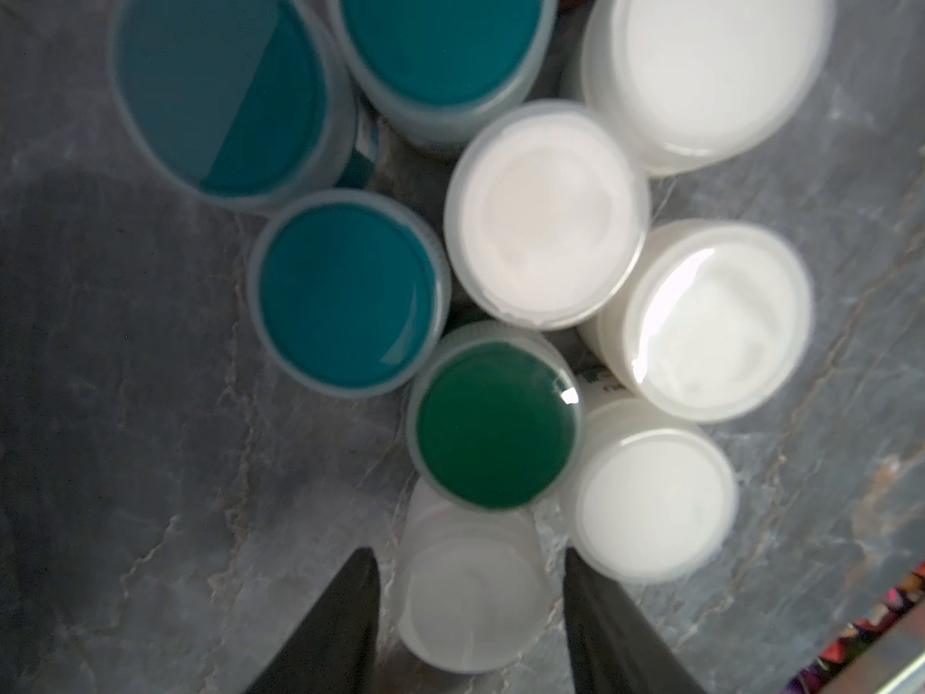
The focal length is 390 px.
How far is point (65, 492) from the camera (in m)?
0.111
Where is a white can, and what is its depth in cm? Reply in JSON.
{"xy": [467, 596], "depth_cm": 8.0}
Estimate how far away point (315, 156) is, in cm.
6.2
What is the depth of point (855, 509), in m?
0.114
